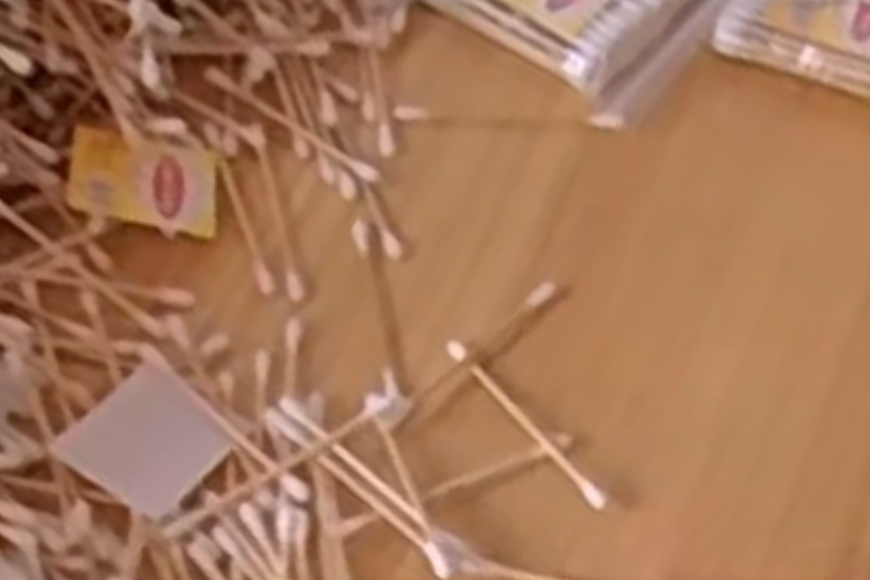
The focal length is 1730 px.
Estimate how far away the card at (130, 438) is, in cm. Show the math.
Edges: (194, 391), (100, 488)
Physical size ≈ 3.7 cm
Size in the image = √((194 - 100)² + (488 - 391)²) = 135 px
Depth = focal length × physical size / size in the image = 1730 × 3.7 / 135 = 47.4 cm
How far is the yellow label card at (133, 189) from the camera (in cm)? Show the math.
Edges: (68, 167), (216, 200)
Physical size ≈ 4.6 cm
Size in the image = √((216 - 68)² + (200 - 167)²) = 152 px
Depth = focal length × physical size / size in the image = 1730 × 4.6 / 152 = 52.4 cm
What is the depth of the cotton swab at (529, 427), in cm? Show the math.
Edges: (447, 343), (609, 509)
Physical size ≈ 6.5 cm
Size in the image = √((609 - 447)² + (509 - 343)²) = 232 px
Depth = focal length × physical size / size in the image = 1730 × 6.5 / 232 = 48.5 cm
